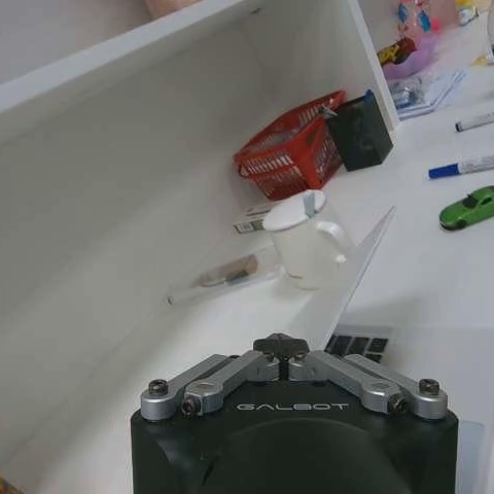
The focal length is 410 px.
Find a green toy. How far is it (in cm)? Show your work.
Position in the image: (489, 201)
Edge pixels: (473, 192), (483, 219)
Size in pixels = √((483 - 473)² + (219 - 192)²) = 29 px
Physical size ≈ 3.3 cm
Depth = focal length × physical size / size in pixels = 410 × 3.3 / 29 = 46.7 cm
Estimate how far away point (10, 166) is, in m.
0.543
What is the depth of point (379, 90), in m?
0.799
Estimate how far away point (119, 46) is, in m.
0.408
